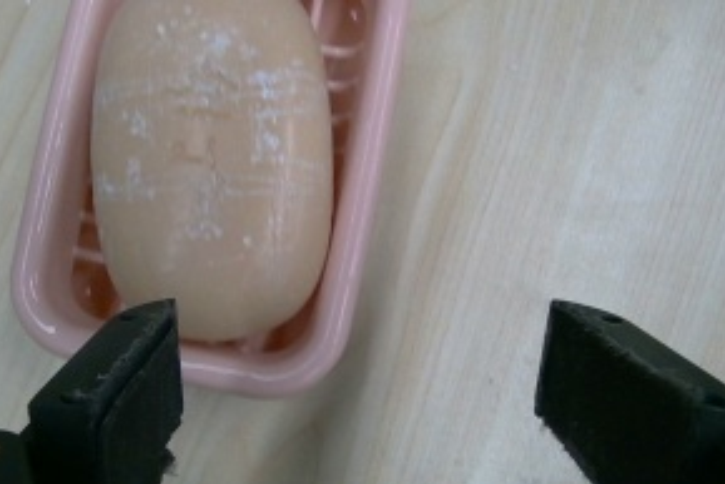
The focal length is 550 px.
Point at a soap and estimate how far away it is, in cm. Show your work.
Location: (211, 119)
Endpoints: (91, 170), (329, 170)
Span in the image = 329 − 91 = 238 px
Physical span ≈ 5.6 cm
Distance from the camera = focal length × physical span / span in the image = 550 × 5.6 / 238 = 12.9 cm
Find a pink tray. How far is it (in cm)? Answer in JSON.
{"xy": [63, 294], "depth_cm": 13.9}
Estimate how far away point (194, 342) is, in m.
0.13
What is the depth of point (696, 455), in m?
0.07
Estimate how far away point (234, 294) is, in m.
0.12
